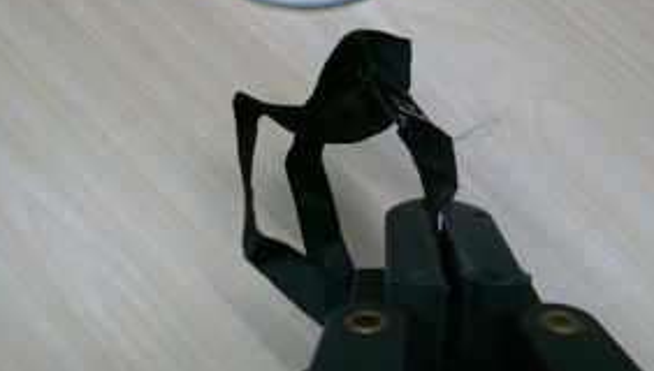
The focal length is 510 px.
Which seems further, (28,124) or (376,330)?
(28,124)

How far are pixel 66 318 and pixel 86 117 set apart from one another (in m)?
0.088

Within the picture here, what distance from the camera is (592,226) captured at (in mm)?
207

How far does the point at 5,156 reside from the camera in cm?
23.8

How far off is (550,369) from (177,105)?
0.693 feet

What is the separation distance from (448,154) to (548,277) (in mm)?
109

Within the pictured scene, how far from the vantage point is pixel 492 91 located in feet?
0.750

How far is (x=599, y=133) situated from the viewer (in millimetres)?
219

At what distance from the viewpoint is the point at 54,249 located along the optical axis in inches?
8.77

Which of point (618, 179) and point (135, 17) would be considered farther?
point (135, 17)

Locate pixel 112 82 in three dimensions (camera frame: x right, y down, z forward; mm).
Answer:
(-96, -47, 245)

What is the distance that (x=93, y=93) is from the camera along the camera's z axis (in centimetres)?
24.4

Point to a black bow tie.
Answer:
[344, 124]

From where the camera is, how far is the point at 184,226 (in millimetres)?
222

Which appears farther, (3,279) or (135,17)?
(135,17)

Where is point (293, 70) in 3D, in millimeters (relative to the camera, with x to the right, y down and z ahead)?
(-15, -53, 240)

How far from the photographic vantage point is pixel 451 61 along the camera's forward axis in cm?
23.5

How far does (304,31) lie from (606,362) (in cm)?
21.5
